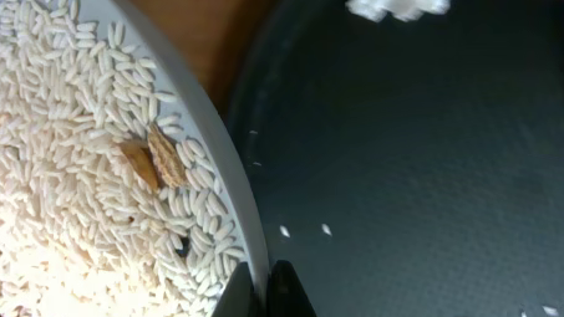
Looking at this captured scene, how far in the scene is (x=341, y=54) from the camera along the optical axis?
9.47 inches

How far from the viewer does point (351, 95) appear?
243 millimetres

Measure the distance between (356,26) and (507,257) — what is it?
0.533 feet

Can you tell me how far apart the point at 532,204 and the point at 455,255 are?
0.172 feet

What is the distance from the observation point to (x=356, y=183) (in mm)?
249

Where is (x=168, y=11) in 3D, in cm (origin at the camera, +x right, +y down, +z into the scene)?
(-7.3, -9.5, 25.3)

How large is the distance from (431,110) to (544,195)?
0.08 meters

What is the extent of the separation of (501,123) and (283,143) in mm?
127

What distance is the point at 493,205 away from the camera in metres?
0.24

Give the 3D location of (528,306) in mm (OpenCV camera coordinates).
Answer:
(145, 87, 246)

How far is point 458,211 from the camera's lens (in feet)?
0.80

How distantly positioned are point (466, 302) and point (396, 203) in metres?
0.07

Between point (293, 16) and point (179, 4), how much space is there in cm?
7.6

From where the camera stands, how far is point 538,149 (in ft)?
0.77

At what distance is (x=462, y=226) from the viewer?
0.24 metres

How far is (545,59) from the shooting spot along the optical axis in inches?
8.98

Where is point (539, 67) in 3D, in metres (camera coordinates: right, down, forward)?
(0.145, -0.051, 0.229)

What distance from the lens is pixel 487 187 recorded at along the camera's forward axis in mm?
240
